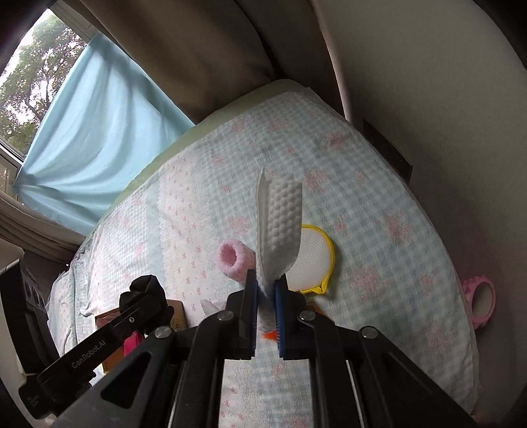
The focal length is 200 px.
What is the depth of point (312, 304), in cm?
28.3
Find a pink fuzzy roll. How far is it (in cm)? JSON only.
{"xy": [235, 257], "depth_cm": 33.3}
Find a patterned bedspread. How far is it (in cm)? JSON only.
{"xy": [394, 280], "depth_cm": 24.0}
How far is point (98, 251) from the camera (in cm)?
69.2
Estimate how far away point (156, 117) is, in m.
0.74
